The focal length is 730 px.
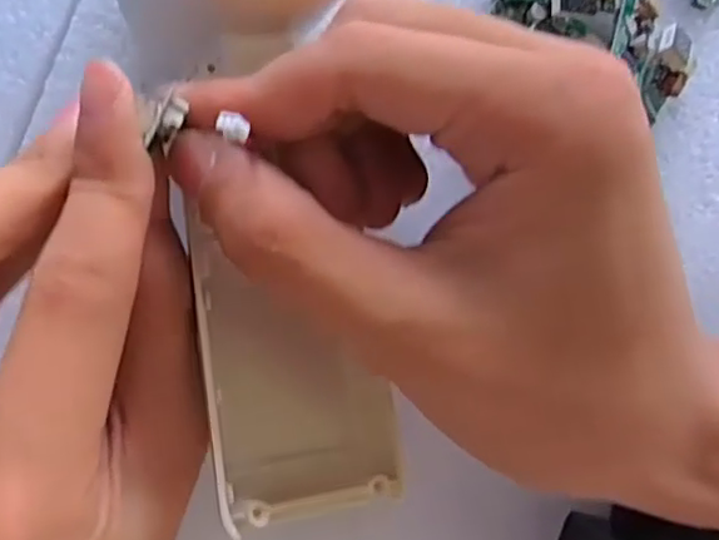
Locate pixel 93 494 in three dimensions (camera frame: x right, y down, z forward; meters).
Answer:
(-0.046, 0.038, 0.126)

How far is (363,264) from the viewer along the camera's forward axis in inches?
5.38

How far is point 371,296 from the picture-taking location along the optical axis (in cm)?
13.6

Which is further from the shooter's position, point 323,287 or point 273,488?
point 273,488

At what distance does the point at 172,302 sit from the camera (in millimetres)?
153

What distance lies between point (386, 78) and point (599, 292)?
54 millimetres

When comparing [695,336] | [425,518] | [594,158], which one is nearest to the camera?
[594,158]

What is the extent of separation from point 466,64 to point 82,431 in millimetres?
92

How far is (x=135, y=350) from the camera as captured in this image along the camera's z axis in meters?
0.153

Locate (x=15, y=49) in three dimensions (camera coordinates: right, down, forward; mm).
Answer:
(-96, -62, 197)

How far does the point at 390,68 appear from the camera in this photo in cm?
13.1

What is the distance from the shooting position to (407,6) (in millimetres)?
145

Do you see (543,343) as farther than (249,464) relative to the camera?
No

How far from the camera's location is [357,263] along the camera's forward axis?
13.6 cm

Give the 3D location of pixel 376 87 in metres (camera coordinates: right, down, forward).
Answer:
(0.003, -0.033, 0.133)

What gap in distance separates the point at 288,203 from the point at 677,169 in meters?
0.148

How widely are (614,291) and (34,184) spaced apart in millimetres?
109

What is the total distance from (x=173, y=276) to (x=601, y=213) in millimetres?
86

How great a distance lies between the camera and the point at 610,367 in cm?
14.0

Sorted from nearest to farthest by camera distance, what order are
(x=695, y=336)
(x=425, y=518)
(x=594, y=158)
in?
1. (x=594, y=158)
2. (x=695, y=336)
3. (x=425, y=518)

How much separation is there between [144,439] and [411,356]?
0.196 ft

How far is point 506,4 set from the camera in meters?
0.218

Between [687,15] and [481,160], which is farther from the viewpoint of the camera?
[687,15]
